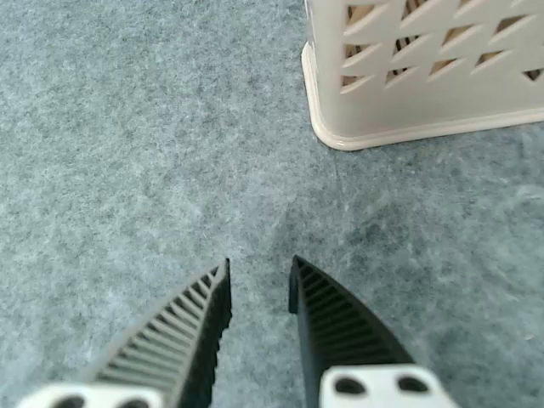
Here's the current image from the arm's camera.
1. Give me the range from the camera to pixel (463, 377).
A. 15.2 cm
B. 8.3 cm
A
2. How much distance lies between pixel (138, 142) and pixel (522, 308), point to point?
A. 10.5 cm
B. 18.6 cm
B
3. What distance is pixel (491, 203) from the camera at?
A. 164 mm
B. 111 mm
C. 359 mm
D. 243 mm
A
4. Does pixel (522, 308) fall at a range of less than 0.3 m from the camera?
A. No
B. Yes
B
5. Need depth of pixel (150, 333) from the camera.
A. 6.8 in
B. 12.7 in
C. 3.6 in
C
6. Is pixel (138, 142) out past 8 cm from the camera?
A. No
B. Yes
B
